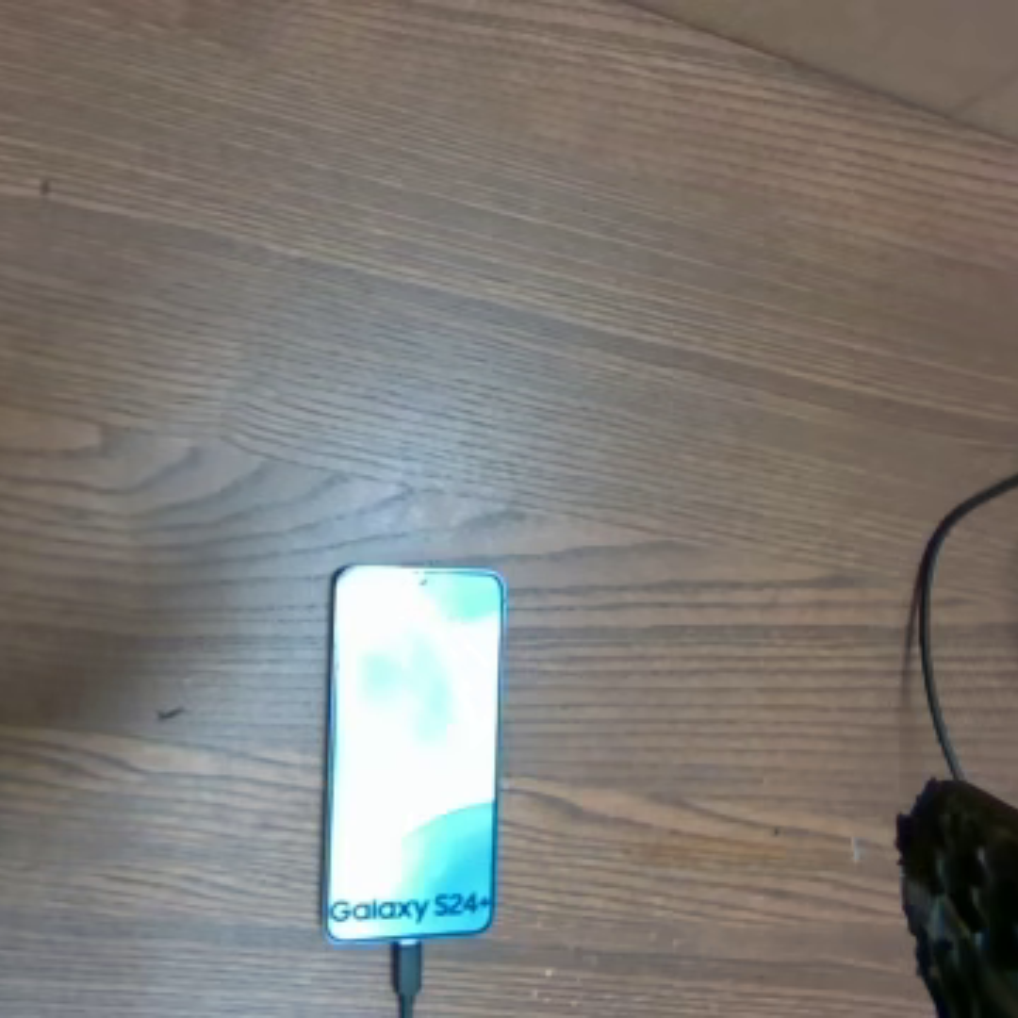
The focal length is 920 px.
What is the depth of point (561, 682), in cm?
41.9
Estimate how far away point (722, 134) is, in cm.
45.4
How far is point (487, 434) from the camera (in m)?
0.41
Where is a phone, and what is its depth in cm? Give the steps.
Position in the image: (417, 617)
Endpoints: (408, 936), (419, 568)
Apparent size = √((419 − 408)² + (936 − 568)²) = 368 px
True size ≈ 15.5 cm
Depth = focal length × true size ÷ apparent size = 920 × 15.5 ÷ 368 = 38.8 cm
